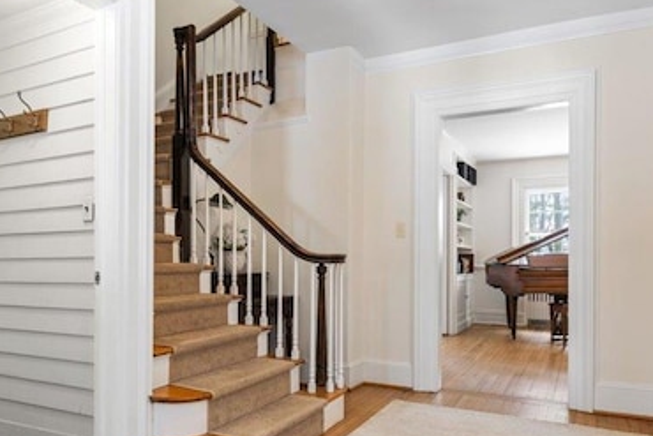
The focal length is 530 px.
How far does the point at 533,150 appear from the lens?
7.52 metres

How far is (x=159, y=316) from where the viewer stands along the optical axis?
265 cm

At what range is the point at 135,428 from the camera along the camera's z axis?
7.08 feet

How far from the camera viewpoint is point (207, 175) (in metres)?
3.27

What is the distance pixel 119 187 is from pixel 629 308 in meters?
3.04

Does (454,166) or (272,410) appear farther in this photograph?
(454,166)

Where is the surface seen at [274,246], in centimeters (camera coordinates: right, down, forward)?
(-42, 23, 417)

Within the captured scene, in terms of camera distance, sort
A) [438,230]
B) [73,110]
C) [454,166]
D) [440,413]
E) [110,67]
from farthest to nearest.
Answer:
[454,166] → [438,230] → [440,413] → [73,110] → [110,67]

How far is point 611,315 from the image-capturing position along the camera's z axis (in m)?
3.35

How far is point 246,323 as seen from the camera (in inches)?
124

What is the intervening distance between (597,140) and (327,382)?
2.29 meters

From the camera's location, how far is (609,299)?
11.0ft

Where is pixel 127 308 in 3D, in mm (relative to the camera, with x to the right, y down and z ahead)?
(-833, 380, 2158)

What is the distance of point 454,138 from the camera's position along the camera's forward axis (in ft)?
22.1

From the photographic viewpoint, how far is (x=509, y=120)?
234 inches

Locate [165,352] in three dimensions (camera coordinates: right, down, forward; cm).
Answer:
(-74, 62, 237)

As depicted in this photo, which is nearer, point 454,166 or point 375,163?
point 375,163

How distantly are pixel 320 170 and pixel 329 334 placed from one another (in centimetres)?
134

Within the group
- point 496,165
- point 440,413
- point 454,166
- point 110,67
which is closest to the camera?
point 110,67

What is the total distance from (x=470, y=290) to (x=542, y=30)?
4.82 m

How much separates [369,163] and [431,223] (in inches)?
26.9

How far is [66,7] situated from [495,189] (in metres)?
6.80

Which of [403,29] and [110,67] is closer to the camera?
[110,67]
